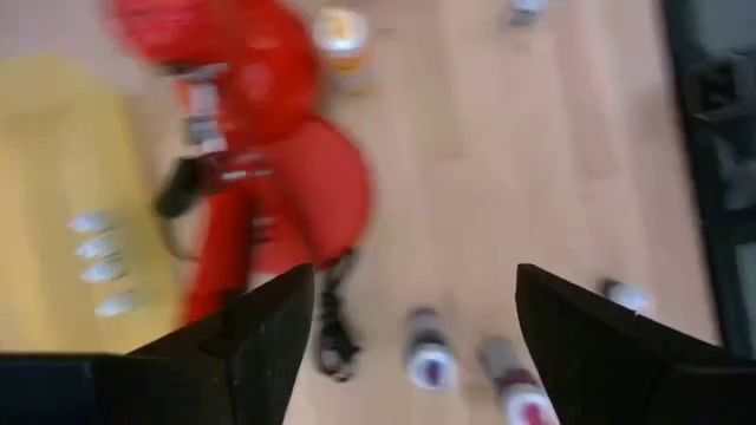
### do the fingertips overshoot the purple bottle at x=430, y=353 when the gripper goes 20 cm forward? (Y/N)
Y

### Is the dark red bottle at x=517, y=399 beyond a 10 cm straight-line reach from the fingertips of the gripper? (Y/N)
Y

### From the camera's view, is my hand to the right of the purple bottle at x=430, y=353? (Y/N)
N

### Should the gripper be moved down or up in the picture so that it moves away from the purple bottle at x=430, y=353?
up

